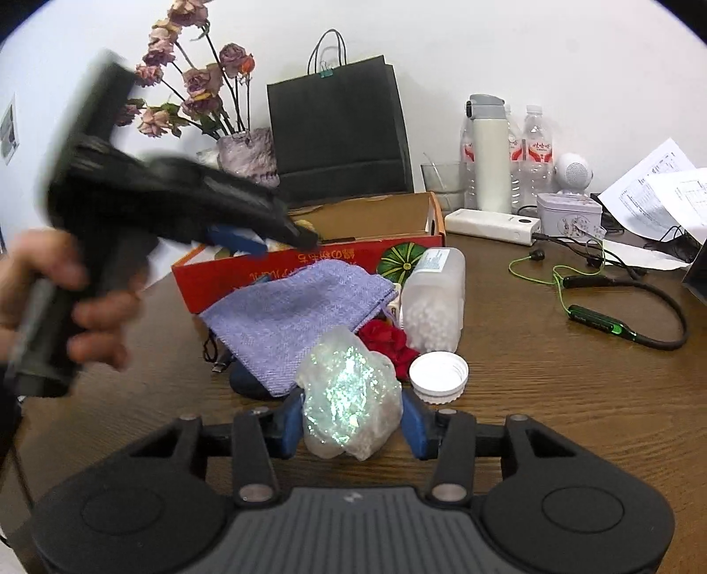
Operator: What's the depth to point (631, 277)? Measure in centimetres. Round it. Number only.
Robot: 30
Operator: Tell me if point (469, 240) is nearer to the camera than 30 centimeters. (yes/no)
Robot: No.
Operator: What's the depth to point (346, 89)? Measure in centimetres. Round it. Number only.
Robot: 50
Operator: Where along the depth axis is point (461, 100), counting from the camera? Measure in centimetres. Round it. Number only.
Robot: 54
Operator: How much distance separates the camera from point (300, 103)? Measure in centimetres. Round it. Number only.
Robot: 53
